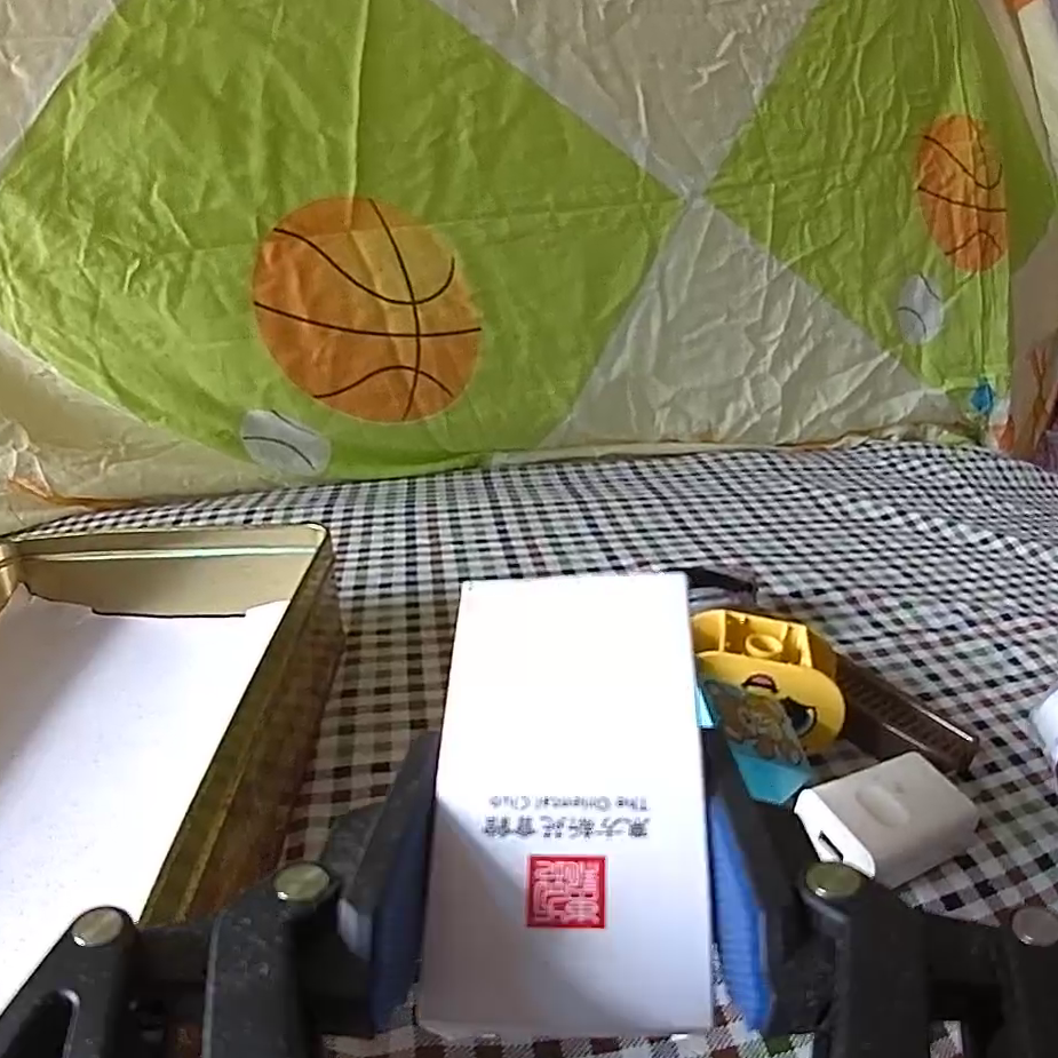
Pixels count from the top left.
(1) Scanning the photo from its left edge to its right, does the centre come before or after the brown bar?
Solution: before
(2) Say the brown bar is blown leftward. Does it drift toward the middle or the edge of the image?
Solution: the middle
